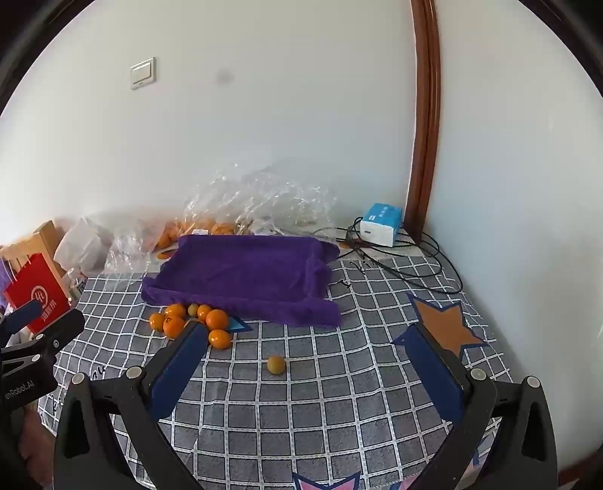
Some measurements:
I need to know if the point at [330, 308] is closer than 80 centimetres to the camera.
yes

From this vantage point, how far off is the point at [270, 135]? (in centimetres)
55.4

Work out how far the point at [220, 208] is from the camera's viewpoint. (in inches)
23.6

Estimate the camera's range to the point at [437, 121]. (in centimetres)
48.7

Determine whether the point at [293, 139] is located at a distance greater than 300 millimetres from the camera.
yes

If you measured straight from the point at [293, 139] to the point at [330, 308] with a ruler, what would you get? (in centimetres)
45.2

